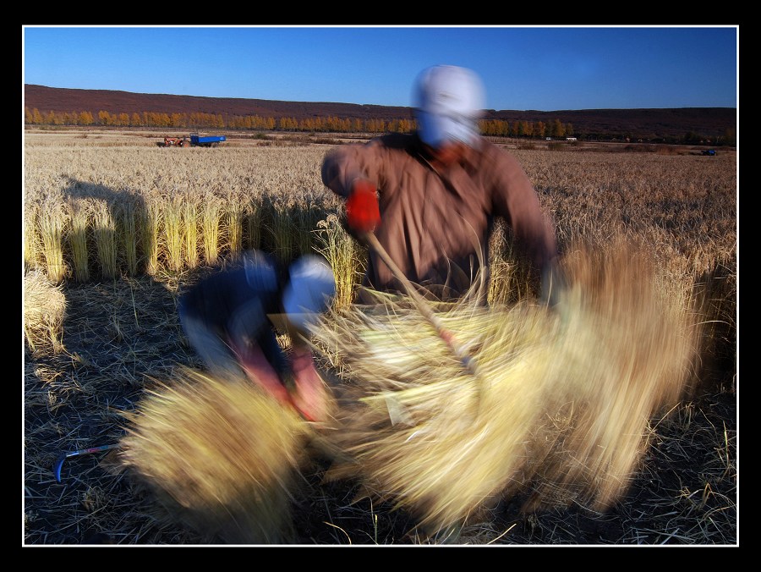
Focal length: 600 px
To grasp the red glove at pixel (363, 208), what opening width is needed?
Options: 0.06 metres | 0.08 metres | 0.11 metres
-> 0.11 metres
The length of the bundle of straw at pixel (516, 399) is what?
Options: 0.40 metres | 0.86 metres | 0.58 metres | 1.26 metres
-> 1.26 metres
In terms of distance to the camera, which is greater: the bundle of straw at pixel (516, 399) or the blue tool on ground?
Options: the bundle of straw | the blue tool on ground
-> the blue tool on ground
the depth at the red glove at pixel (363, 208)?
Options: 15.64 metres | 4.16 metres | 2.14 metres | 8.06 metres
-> 2.14 metres
